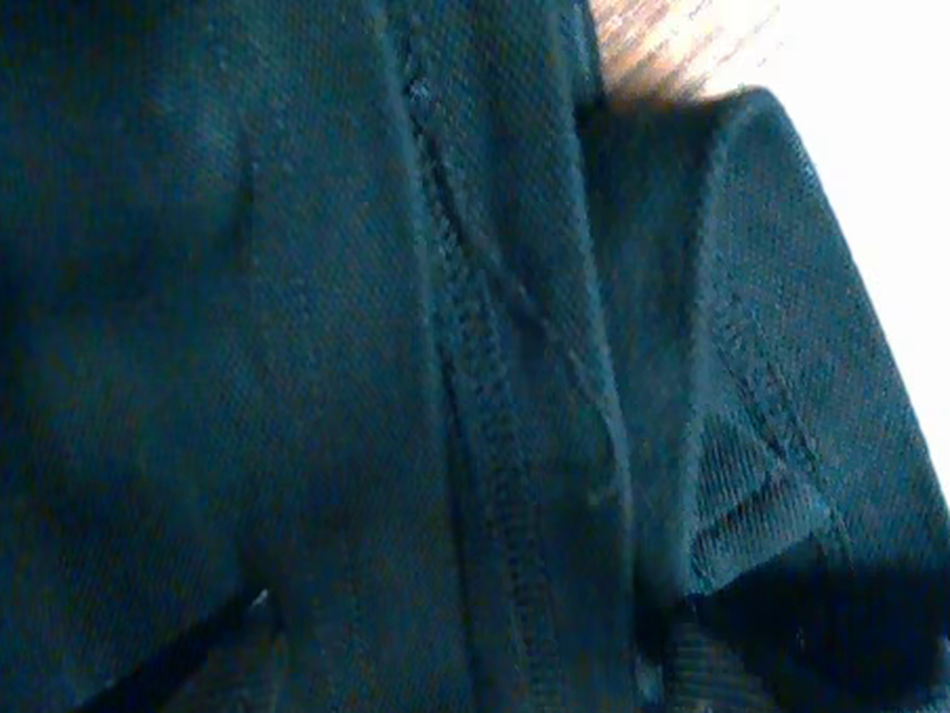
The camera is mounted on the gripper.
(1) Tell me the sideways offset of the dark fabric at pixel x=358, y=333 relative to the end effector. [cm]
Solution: 1.3 left
